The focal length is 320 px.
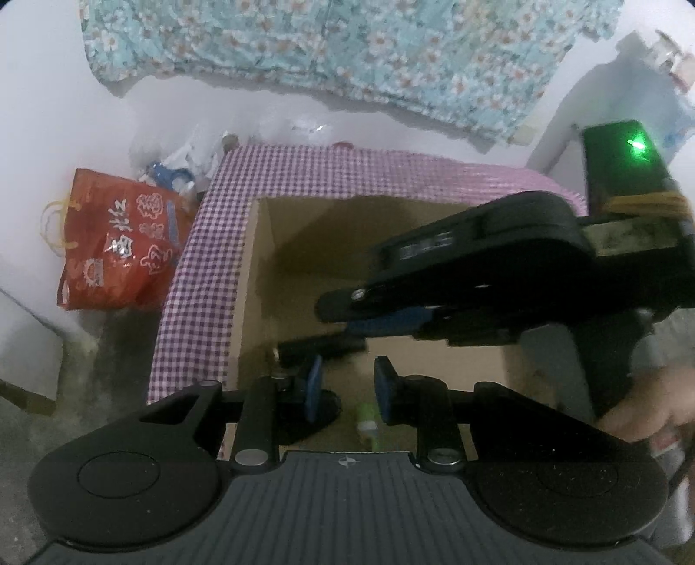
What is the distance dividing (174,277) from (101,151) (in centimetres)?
69.9

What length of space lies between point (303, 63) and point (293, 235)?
64.0 cm

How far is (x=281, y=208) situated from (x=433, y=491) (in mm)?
215

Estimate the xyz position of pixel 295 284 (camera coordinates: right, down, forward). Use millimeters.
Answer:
(-51, -3, 308)

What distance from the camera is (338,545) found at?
3.9cm

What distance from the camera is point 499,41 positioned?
0.568m

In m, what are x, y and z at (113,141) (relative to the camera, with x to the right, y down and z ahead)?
(-0.678, -0.419, 0.686)

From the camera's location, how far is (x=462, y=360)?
0.947ft

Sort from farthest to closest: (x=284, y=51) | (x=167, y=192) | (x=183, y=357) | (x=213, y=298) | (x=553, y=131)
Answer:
1. (x=553, y=131)
2. (x=167, y=192)
3. (x=284, y=51)
4. (x=213, y=298)
5. (x=183, y=357)

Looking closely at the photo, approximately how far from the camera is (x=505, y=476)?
0.051m

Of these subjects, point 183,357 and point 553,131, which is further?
point 553,131

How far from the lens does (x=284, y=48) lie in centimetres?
61.1

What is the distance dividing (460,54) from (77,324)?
1.201 meters

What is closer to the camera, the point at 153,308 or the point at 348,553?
the point at 348,553

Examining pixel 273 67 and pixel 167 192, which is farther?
pixel 167 192

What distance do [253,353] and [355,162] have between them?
0.981 ft

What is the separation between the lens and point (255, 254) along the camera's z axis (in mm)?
203

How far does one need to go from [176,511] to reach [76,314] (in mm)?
885

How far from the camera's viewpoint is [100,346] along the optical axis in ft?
2.270

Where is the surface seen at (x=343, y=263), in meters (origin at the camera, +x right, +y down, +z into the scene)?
(-0.005, -0.021, 0.294)

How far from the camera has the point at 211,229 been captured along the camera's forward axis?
331 millimetres

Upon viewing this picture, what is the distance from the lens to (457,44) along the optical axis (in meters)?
0.596

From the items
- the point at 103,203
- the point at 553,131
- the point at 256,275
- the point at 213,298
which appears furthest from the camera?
the point at 553,131
